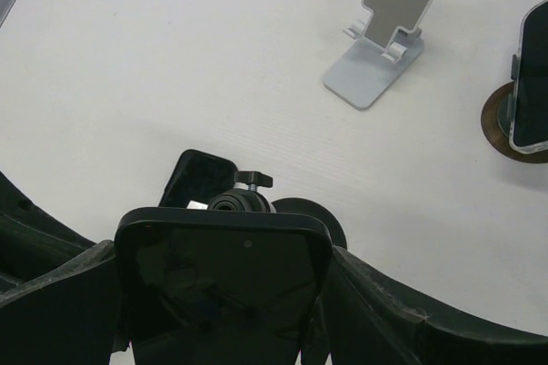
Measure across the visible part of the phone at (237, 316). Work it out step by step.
True span ≈ 6.6 cm
Edge pixels: (126, 311), (308, 320)
Span in the image = √((308 - 126)² + (320 - 311)²) = 182 px
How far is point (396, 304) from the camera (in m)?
0.087
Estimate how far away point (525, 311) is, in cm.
36.3
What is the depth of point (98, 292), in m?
0.114
